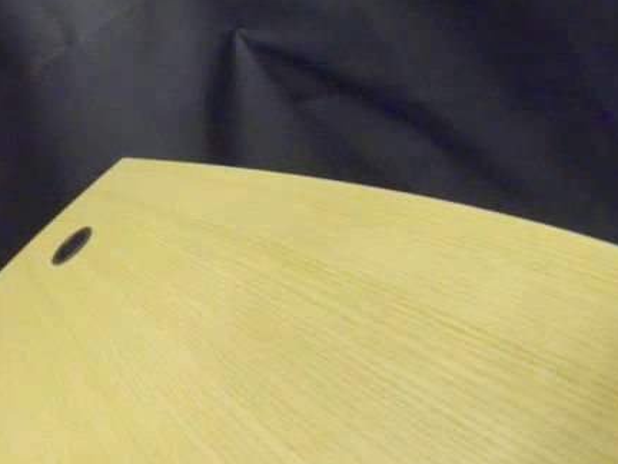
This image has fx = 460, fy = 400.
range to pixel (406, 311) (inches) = 7.7
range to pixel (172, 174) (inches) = 17.4
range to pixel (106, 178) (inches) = 21.5
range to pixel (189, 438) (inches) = 7.1
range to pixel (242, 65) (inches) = 32.5
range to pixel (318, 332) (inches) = 8.1
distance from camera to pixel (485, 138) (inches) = 24.7
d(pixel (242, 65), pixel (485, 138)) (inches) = 18.3
